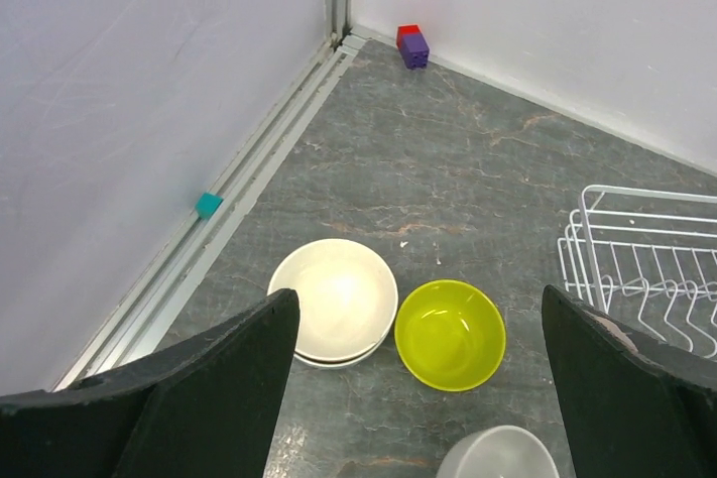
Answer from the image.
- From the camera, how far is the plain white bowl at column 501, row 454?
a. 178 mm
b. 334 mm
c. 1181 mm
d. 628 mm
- b
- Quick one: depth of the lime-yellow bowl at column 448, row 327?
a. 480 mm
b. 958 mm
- a
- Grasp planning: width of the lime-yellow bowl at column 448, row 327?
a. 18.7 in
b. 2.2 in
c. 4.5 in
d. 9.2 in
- c
